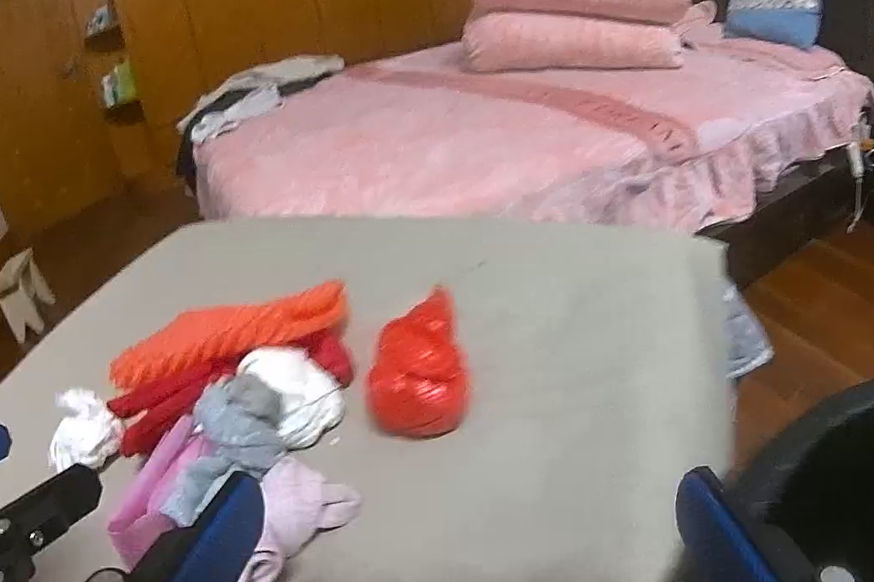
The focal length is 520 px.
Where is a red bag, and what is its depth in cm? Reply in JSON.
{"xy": [416, 381], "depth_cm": 24.2}
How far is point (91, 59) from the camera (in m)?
2.166
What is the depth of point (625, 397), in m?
0.260
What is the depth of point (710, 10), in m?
1.685
